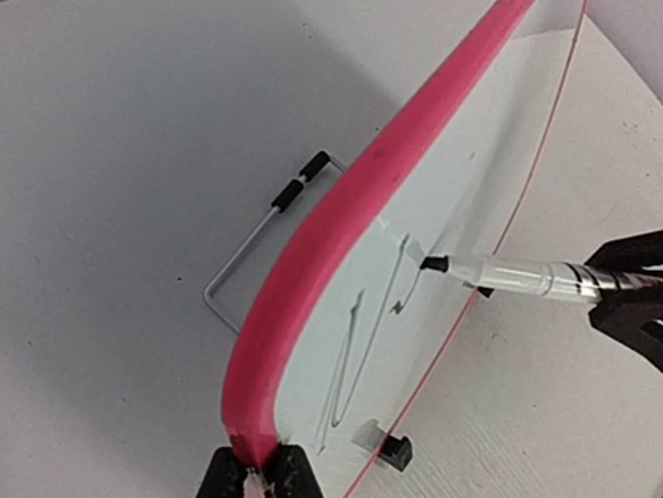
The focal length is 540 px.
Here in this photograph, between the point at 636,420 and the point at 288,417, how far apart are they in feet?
1.576

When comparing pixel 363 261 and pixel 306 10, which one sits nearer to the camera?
pixel 363 261

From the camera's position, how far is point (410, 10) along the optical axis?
1.838 ft

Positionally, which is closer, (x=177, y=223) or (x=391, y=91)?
(x=177, y=223)

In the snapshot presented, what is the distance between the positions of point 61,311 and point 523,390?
344 mm

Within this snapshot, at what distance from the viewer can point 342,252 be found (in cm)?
6.9

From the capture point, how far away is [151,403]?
30.2 centimetres

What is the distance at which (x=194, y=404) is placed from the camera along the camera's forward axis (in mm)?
312

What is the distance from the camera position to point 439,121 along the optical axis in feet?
0.269

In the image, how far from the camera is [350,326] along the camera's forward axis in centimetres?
10.0

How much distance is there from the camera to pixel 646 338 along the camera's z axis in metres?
0.143

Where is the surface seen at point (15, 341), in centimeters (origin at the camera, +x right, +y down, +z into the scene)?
(-18.6, 6.0, 28.2)

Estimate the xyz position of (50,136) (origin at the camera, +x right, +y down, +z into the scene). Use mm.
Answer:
(-199, -78, 342)

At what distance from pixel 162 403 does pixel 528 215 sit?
0.360 metres

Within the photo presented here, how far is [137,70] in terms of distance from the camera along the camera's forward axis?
0.392 meters

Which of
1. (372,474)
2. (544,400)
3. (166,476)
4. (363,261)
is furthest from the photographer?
(544,400)

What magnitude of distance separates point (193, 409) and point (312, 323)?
261 millimetres
